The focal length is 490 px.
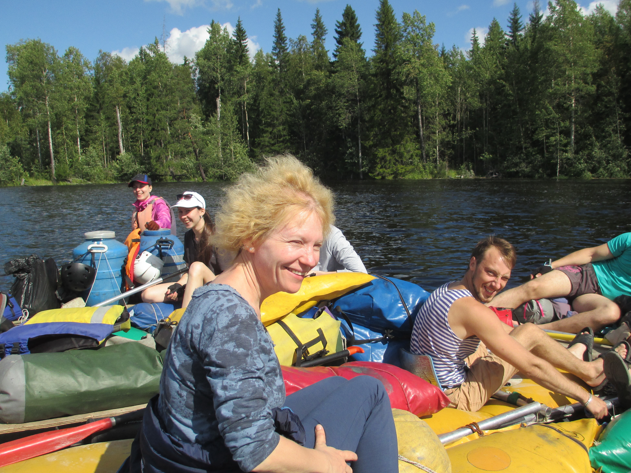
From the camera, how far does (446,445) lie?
2478 mm

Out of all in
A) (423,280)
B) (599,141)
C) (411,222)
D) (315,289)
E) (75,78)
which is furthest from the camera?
(75,78)

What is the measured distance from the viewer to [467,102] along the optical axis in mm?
45227

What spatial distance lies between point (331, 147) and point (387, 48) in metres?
10.2

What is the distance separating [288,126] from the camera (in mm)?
47865

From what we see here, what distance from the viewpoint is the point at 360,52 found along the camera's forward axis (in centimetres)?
4273

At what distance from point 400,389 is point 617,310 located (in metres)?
3.04

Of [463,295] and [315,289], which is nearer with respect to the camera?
[463,295]

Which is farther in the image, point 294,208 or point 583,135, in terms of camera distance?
point 583,135

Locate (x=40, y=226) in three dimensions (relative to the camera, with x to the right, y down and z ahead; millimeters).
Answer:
(-8876, -330, 16156)

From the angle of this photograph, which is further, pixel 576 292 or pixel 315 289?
pixel 576 292

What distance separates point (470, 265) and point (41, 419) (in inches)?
103

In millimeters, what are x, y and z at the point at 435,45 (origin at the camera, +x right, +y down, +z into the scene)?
(9687, -15364, 39102)

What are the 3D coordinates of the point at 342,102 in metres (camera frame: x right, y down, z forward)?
(2.35, -11.35, 41.41)

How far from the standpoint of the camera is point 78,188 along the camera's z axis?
35572 mm

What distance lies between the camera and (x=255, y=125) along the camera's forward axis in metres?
49.4

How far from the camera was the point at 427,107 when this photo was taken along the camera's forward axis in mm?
40133

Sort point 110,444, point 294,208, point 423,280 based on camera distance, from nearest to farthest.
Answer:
point 294,208 < point 110,444 < point 423,280

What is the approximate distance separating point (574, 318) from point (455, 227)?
9.52m

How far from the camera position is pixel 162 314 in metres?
4.43

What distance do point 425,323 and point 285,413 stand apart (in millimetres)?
1785

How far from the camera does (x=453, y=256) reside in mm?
10255

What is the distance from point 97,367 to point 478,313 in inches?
85.0
